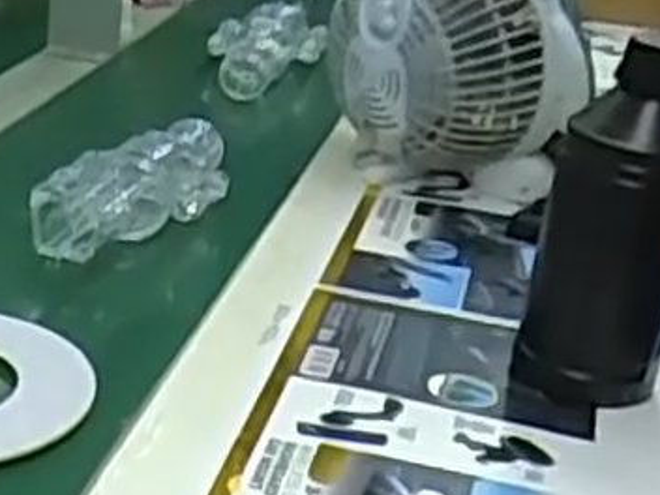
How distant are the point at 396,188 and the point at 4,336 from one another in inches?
18.35

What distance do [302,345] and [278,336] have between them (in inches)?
0.72

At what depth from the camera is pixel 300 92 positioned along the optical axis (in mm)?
1533

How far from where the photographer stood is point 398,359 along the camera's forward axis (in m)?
0.858

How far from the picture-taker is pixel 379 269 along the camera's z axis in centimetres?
101.3

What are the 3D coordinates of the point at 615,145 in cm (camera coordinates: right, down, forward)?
(15.9, -5.7, 78.7)

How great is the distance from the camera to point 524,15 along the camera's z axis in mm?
1101

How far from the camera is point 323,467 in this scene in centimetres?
72.5

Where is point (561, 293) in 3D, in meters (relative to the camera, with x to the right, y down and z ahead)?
(0.139, 0.030, 0.831)

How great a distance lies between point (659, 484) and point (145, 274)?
42.7 centimetres

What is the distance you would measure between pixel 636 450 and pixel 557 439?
45mm

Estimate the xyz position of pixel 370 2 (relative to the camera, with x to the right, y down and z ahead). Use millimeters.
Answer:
(29, -206, 1117)

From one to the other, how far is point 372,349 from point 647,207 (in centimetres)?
19.1

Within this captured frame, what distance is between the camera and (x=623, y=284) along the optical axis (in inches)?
32.88

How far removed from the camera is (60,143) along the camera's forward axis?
1274 millimetres

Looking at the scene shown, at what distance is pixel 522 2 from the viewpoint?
110.0cm

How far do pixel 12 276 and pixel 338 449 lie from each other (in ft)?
1.372

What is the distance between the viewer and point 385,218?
1109 millimetres
